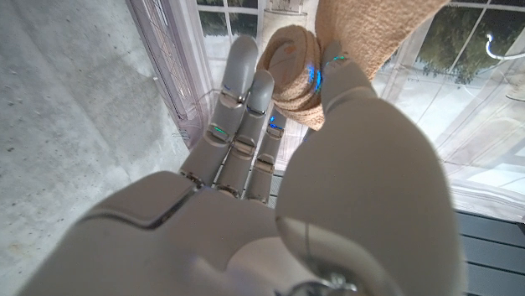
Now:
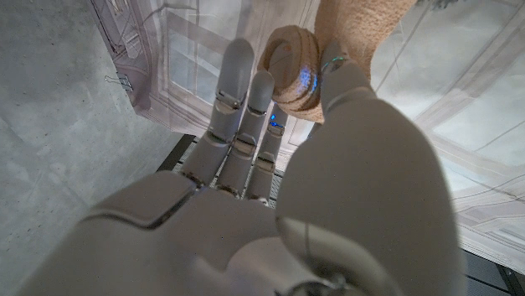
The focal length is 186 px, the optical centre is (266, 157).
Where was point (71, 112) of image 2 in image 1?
[152, 160]
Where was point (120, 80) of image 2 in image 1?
[182, 133]
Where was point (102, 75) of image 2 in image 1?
[165, 132]
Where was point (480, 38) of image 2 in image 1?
[379, 89]
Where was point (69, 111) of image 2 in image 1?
[151, 160]
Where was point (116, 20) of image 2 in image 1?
[183, 101]
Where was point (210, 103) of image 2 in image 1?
hidden
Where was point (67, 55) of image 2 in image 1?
[150, 126]
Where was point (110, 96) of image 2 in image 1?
[170, 144]
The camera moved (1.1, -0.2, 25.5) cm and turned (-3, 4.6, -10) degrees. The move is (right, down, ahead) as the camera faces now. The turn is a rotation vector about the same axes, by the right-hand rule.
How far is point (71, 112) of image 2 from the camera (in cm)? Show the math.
Match in image 1: (152, 160)
Lens distortion: small
Corrected for the turn = (152, 160) rotated by (3, -4.6, 10) degrees = (132, 128)
Parallax in x = 132 - 71 = 61 px
Pixels from centre = 132 - 266 = -134 px
Depth = (focal length * move right - pixels from centre * move ahead) / parallax = (186 * 1.1 - (-134) * 25.5) / 61 = (204.6 - (-3417)) / 61 = 3621.6 / 61 = 59.4 cm
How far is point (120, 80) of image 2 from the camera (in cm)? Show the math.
Match in image 1: (182, 133)
Lens distortion: small, but non-square pixels can throw off triangulation
Estimated depth ≈ 56.6 cm
